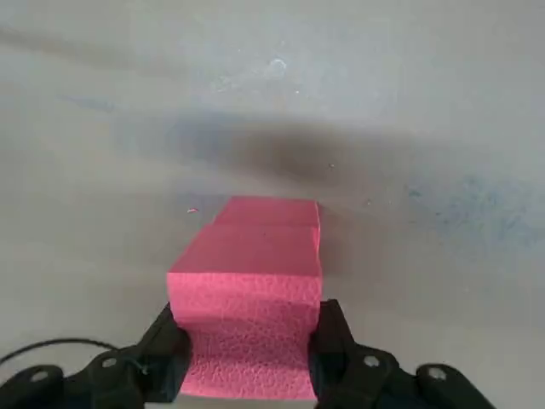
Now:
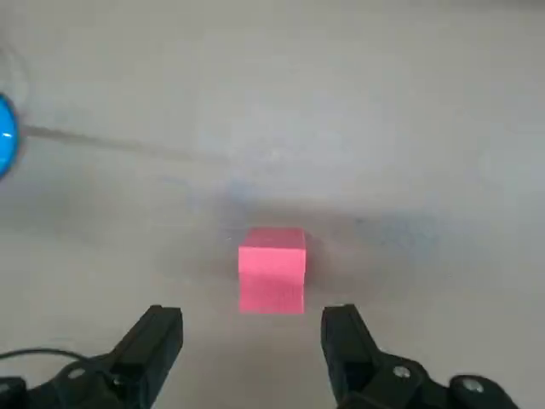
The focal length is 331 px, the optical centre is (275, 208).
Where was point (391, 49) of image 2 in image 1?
out of view
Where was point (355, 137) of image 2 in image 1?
[431, 35]
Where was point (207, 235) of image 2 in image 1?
[153, 203]
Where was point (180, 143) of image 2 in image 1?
[98, 32]
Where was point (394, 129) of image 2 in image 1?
[513, 19]
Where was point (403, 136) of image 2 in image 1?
[527, 36]
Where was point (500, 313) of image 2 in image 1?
out of view
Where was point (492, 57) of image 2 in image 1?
out of view
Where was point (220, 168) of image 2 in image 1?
[173, 85]
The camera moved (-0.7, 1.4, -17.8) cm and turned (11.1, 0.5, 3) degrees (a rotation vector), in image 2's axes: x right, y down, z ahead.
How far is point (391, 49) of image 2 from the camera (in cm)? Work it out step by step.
In image 1: out of view, so can't triangulate
Estimated depth ~ 39.0 cm
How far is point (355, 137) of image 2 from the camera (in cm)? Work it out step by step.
In image 1: (431, 35)
Lens distortion: small
Without the rotation = (431, 35) rotated by (-11.1, -0.5, -3) degrees = (409, 103)
Disparity in x = 409 - 355 = 54 px
Pixels from centre = 409 - 275 = 134 px
Depth = (focal length * move right - pixels from centre * move ahead) / disparity = (331 * (-0.7) - 134 * (-17.8)) / 54 = (-231.7 - (-2385.2)) / 54 = 2153.5 / 54 = 39.9 cm
